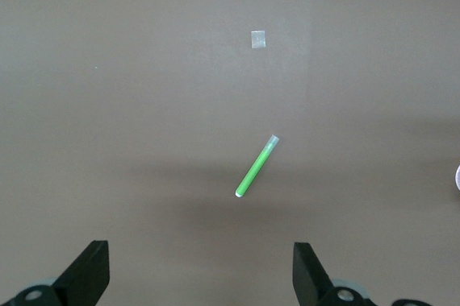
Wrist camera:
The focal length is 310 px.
Question: tool tip to the green pen at column 260, row 162, distance please
Use inches. Format: JSON
Answer: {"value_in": 16.1}

